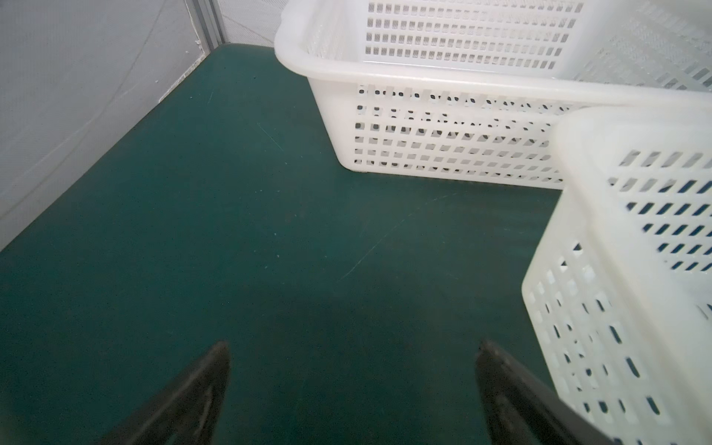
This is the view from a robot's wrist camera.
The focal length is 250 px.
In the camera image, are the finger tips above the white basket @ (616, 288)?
No
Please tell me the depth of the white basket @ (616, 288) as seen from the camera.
7.0 cm
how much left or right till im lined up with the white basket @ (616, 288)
Right 7.4 cm
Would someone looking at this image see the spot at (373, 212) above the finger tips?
Yes
